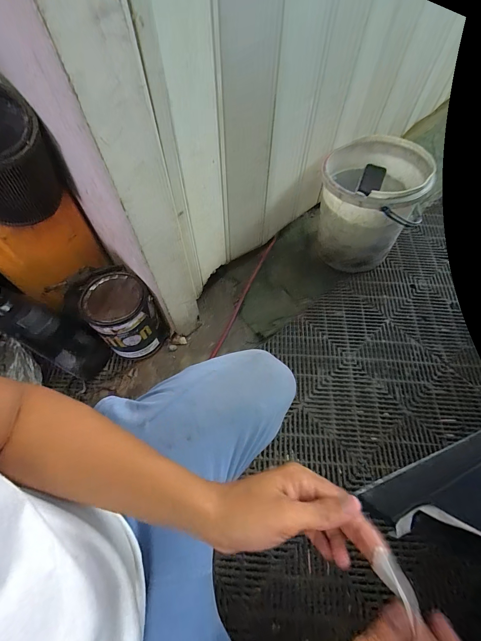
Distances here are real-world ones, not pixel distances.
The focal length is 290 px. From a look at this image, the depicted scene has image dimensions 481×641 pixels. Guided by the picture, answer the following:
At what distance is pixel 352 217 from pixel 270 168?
0.876 ft

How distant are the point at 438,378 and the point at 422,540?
0.411 meters

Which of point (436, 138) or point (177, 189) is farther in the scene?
point (436, 138)

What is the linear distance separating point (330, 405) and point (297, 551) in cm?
34.1

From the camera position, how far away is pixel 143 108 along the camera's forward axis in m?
0.398

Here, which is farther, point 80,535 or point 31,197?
point 31,197

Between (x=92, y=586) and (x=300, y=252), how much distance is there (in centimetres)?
98.5

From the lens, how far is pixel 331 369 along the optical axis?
85.0 cm

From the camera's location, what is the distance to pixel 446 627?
0.673ft

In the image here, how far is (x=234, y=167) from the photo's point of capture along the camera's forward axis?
2.299ft

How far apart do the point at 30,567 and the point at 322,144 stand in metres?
1.023

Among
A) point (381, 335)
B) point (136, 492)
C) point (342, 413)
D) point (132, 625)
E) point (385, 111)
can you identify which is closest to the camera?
point (136, 492)

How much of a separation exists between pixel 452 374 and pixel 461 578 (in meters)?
0.482

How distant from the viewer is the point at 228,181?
0.723 m

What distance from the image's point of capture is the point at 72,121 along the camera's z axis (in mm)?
399

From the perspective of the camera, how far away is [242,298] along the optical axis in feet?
3.288

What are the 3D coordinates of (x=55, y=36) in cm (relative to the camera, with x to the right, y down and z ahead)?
(-18.4, -28.2, 29.0)

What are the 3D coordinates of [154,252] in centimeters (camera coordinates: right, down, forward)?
(-17.2, -13.5, 58.5)

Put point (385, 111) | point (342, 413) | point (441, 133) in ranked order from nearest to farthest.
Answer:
1. point (342, 413)
2. point (385, 111)
3. point (441, 133)

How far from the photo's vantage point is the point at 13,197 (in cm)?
52.3

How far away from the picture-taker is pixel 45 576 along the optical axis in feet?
0.806

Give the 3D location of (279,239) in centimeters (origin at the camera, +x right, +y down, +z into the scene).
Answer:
(14.2, -29.7, 107.2)
